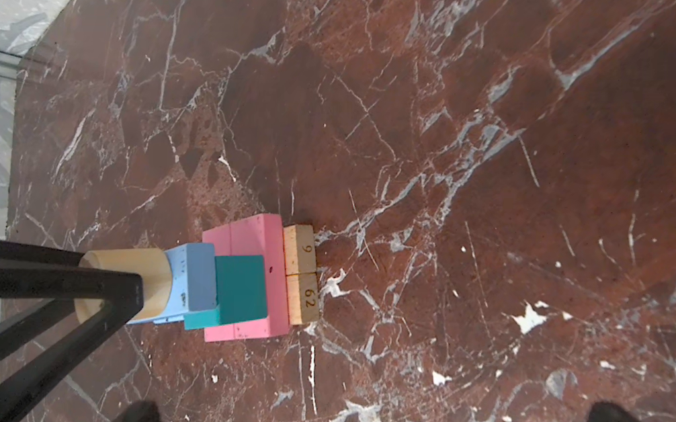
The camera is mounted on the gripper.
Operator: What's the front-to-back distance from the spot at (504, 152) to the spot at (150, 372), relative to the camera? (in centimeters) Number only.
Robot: 18.6
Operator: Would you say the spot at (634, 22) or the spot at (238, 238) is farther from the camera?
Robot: spot at (238, 238)
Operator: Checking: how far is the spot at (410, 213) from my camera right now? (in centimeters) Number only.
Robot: 22.2
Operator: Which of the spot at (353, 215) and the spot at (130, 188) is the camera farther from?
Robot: spot at (130, 188)
